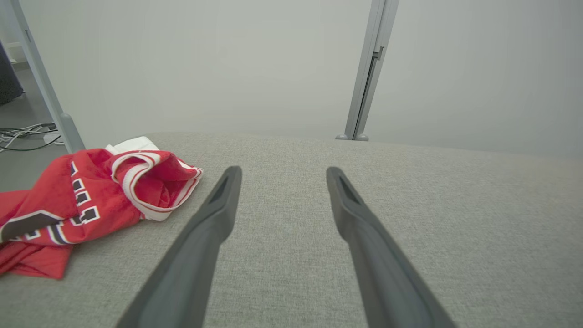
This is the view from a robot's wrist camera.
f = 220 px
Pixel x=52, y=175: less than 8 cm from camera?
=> no
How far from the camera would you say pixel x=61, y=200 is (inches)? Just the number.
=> 7.7
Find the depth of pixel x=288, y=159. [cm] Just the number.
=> 34.9
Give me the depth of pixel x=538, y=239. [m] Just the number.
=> 0.226
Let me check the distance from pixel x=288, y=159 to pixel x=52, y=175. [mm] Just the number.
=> 270
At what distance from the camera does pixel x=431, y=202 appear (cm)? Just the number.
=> 26.8
